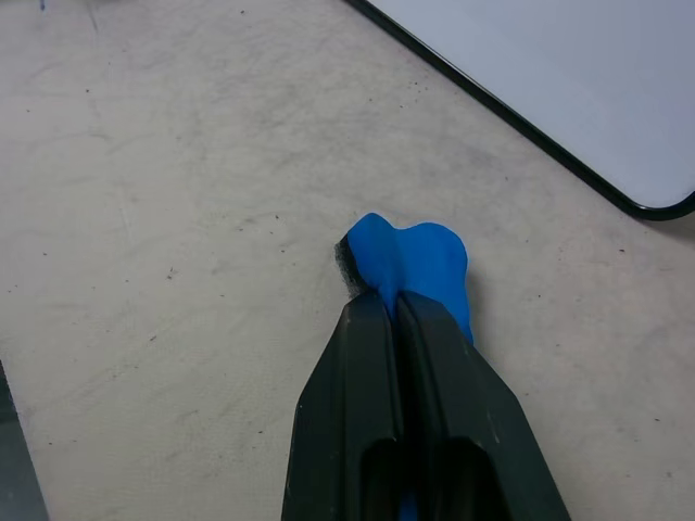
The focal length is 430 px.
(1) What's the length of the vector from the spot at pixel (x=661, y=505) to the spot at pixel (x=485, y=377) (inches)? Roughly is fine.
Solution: As the crow flies, the spot at pixel (x=661, y=505) to the spot at pixel (x=485, y=377) is 3 inches.
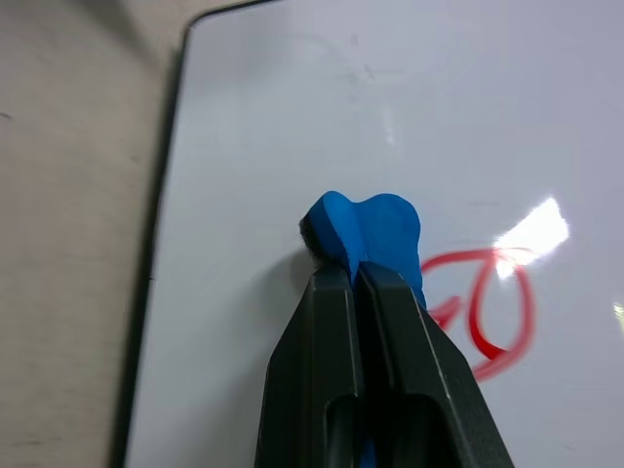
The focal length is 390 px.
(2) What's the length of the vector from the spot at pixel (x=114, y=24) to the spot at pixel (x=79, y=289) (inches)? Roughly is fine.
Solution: As the crow flies, the spot at pixel (x=114, y=24) to the spot at pixel (x=79, y=289) is 5 inches.
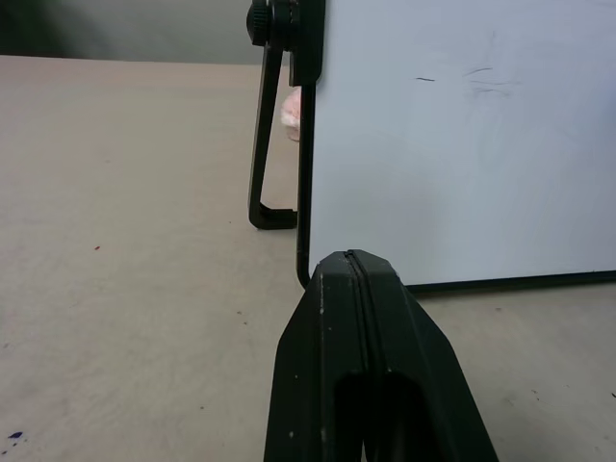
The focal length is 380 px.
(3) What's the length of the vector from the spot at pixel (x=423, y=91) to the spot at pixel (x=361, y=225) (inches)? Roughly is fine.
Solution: As the crow flies, the spot at pixel (x=423, y=91) to the spot at pixel (x=361, y=225) is 2 inches.
